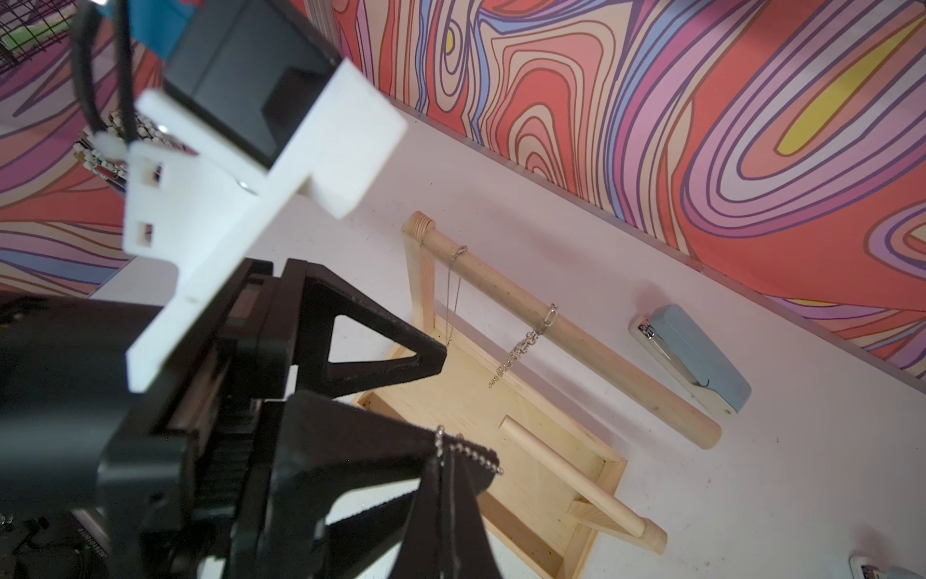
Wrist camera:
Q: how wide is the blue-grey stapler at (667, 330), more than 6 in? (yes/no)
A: no
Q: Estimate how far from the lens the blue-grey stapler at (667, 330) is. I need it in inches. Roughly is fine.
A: 17 in
